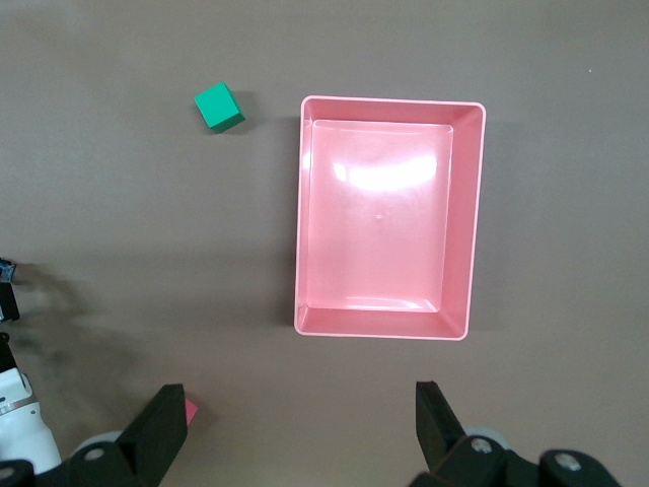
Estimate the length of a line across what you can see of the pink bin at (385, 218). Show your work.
Physical size ≈ 32.5 cm
Edge pixels: (384, 337), (393, 101)
Size in the image = √((393 - 384)² + (337 - 101)²) = 236 px
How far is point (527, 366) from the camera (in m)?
0.65
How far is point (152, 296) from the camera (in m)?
0.64
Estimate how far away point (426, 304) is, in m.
0.64
